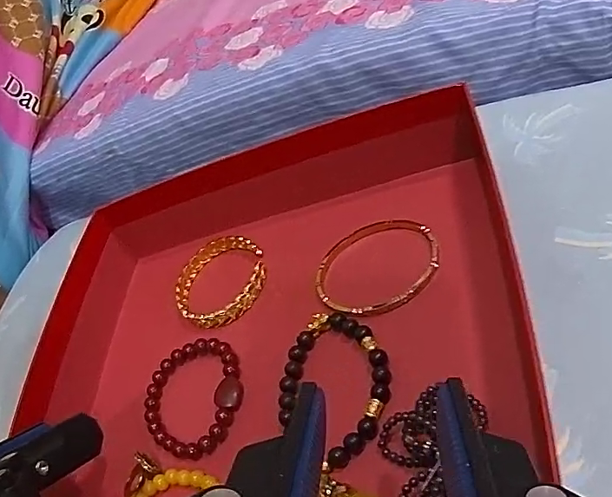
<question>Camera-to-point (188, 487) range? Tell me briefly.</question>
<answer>Estimated at 22.1cm.</answer>
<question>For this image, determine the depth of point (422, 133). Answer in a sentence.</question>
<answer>I'd say 26.8cm.</answer>
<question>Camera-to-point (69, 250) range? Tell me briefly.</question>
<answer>Maybe 42.3cm.</answer>
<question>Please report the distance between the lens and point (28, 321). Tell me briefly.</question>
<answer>Maybe 38.4cm.</answer>
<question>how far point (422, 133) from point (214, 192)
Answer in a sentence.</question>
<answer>The distance is about 12.3cm.</answer>
